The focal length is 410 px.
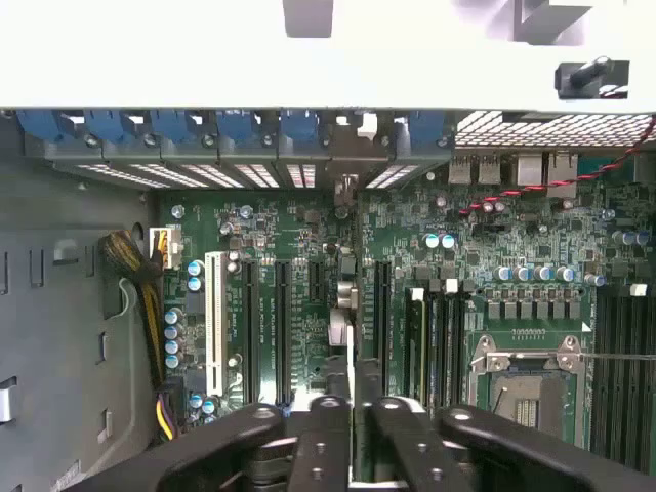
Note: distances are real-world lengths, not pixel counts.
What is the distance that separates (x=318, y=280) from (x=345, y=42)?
6.44 inches

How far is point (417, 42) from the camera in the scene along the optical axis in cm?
9.9

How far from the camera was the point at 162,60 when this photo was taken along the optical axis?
0.314 ft

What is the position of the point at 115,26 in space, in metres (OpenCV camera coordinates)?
(-0.051, -0.054, 0.095)

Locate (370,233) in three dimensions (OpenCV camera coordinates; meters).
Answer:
(0.027, -0.011, 0.252)

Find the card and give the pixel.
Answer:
(346, 338)

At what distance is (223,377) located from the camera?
243 millimetres

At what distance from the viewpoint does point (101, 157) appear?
0.460 ft

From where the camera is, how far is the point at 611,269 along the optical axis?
0.839 ft

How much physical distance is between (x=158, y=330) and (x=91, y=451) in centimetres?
7.3

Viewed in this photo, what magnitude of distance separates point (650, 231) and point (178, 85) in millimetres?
294

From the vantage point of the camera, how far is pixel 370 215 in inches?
9.89

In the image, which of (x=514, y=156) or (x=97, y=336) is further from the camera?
(x=514, y=156)

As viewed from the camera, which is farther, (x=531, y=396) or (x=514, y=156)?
(x=531, y=396)

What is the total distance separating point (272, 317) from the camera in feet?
0.825

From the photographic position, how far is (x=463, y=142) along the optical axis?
210 mm

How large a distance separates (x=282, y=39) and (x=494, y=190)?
0.625 feet

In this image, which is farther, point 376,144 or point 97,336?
point 97,336
